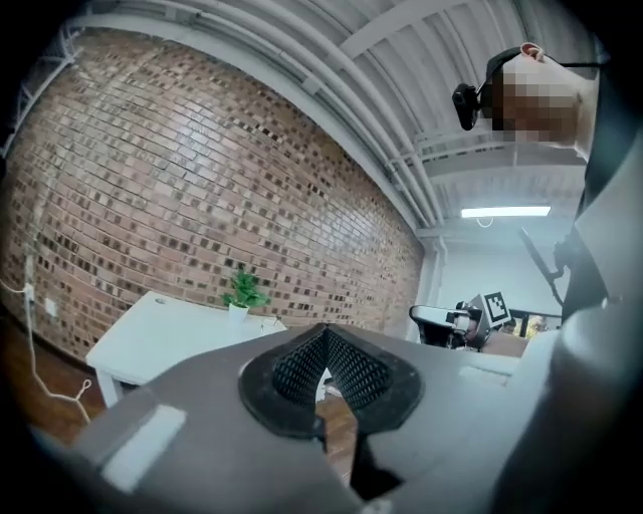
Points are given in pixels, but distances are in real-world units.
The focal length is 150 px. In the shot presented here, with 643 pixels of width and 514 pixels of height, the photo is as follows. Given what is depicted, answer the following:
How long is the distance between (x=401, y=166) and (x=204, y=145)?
5.758ft

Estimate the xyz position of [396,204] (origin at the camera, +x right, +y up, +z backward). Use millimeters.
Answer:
(1033, 702, -1982)

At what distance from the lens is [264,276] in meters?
0.943

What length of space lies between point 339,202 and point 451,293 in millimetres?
2606

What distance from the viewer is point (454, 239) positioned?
2110 millimetres

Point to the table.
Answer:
[152, 331]

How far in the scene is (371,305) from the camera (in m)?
1.732

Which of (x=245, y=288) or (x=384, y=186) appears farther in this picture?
(x=384, y=186)

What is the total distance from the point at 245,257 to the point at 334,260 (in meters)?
0.720

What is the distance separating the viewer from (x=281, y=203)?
0.984 metres

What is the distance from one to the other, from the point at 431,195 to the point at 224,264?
2.333m

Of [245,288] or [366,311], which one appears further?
[366,311]

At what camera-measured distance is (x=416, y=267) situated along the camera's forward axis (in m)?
2.683

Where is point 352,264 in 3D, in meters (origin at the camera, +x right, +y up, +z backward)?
(0.279, -0.106, -1.458)

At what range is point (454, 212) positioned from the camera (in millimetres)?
2282

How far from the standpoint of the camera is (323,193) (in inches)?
47.07

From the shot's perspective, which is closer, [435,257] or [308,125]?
[308,125]

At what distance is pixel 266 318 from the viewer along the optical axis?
36.73 inches
